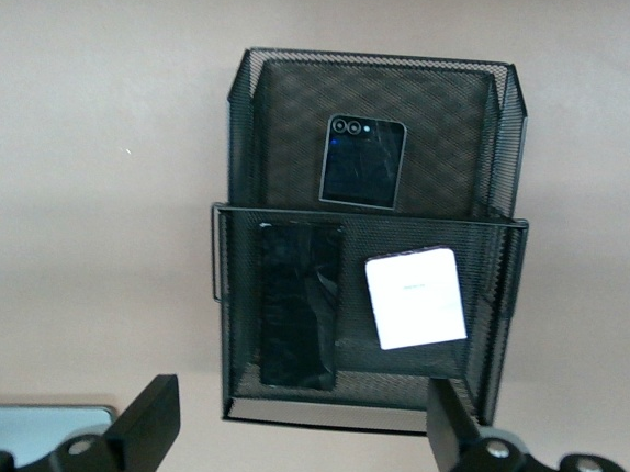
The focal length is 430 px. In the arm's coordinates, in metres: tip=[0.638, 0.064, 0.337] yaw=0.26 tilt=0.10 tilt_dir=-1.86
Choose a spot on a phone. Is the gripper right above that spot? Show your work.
Phone: at (300, 253)
Where the gripper would land: (333, 250)
Error right in the picture: about -0.030 m
Error up in the picture: about -0.002 m
Picture right, in the arm's axes = (cos(yaw), sin(yaw)) = (cos(0.26), sin(0.26)) = (0.966, 0.257)
Picture up, in the arm's axes = (-sin(yaw), cos(yaw)) = (-0.257, 0.966)
Move = error right * picture right + error up * picture up = -0.030 * (0.966, 0.257) + (-0.002) * (-0.257, 0.966) = (-0.028, -0.010) m
New position = tip + move = (0.638, 0.064) + (-0.028, -0.010) = (0.610, 0.054) m
Length of the move = sqrt((-0.028)^2 + (-0.010)^2) = 0.030 m
Lined up (within 0.02 m)? 0.030 >= 0.02, so no
